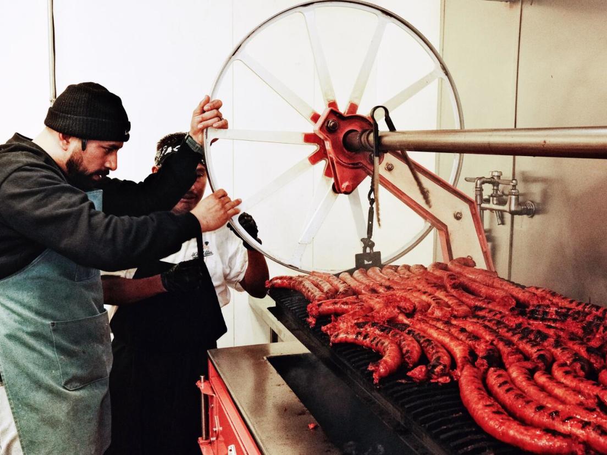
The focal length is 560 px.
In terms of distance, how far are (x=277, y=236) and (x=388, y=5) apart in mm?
1881

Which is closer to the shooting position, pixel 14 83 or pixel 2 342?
pixel 2 342

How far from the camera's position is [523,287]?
2119mm

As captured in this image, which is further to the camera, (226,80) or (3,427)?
(226,80)

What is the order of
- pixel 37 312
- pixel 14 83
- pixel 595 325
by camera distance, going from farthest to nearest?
pixel 14 83
pixel 37 312
pixel 595 325

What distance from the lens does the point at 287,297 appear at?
7.30 feet

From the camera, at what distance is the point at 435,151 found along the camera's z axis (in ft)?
5.04

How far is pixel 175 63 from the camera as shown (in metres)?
3.80

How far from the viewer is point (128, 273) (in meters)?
2.78

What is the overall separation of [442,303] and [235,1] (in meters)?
2.83

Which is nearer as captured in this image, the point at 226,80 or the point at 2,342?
the point at 2,342

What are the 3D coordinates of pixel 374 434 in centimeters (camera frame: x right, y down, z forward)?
(23, 67, 181)

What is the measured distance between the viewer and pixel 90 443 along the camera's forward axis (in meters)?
2.15

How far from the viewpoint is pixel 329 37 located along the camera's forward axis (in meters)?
4.05

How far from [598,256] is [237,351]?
1.83 metres

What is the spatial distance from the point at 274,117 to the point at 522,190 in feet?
5.76

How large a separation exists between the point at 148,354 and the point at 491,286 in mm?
1632

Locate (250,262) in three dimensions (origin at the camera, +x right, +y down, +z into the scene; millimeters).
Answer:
(-283, 189, 2964)

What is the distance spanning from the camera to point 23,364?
198 cm

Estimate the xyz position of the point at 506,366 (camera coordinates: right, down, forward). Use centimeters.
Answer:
(52, 36, 144)

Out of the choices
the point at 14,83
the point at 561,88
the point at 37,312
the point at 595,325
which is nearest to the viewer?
the point at 595,325

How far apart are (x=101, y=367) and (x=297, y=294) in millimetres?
827

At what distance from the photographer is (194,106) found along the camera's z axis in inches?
152
